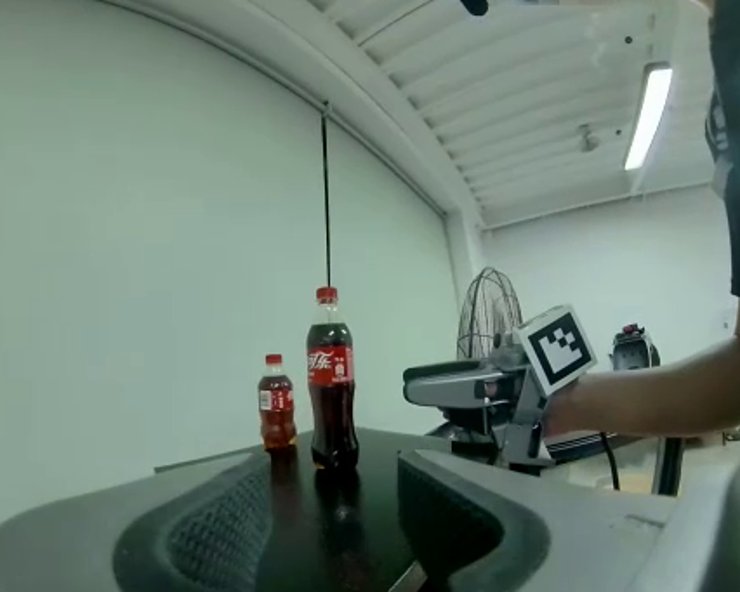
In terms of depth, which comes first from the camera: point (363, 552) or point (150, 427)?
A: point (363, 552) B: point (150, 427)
A

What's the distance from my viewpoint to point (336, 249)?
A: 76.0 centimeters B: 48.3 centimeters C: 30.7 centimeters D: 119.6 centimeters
D

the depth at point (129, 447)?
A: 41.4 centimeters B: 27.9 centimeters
A

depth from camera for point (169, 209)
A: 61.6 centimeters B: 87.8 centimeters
A

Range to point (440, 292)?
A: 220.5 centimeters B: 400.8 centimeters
A

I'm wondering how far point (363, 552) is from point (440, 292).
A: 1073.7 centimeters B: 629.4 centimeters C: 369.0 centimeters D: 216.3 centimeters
D

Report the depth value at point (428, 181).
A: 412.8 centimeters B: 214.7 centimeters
B

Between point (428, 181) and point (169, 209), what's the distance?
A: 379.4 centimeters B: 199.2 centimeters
B

